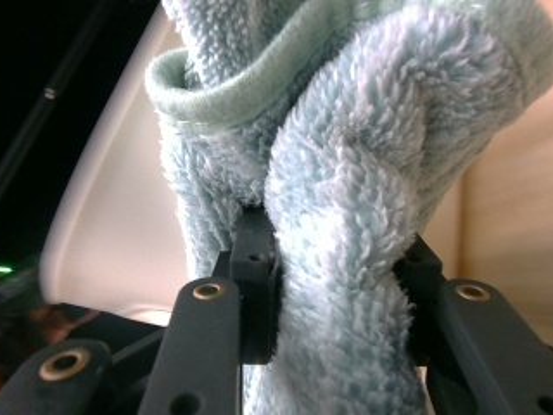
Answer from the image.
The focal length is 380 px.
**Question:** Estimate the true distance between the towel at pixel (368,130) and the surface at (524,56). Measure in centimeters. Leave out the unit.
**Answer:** 2.9

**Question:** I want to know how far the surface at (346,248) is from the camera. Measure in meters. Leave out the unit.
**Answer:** 0.065

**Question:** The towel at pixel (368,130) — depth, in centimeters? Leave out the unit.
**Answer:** 6.6

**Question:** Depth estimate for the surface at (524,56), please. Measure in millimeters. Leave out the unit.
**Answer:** 63

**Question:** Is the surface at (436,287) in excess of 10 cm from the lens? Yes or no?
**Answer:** no

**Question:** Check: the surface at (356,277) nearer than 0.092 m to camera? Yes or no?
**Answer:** yes

